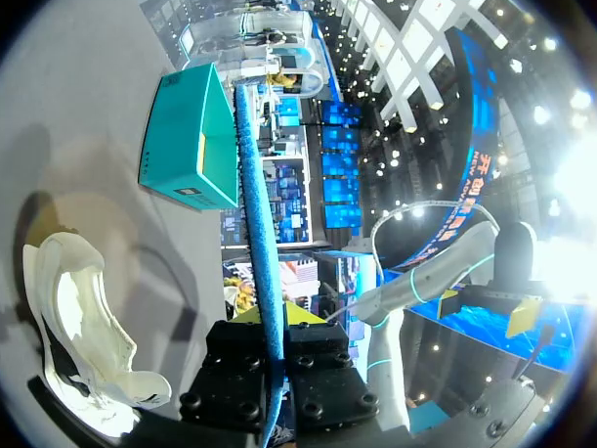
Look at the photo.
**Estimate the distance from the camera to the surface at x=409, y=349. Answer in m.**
Roughly 4.32 meters.

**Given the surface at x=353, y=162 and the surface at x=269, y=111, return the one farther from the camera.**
The surface at x=353, y=162.

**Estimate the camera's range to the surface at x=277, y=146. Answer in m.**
Roughly 6.48 meters.

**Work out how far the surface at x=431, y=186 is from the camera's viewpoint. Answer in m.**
Roughly 4.23 meters.

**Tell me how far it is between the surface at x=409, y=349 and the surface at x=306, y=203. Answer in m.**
Roughly 5.46 meters.

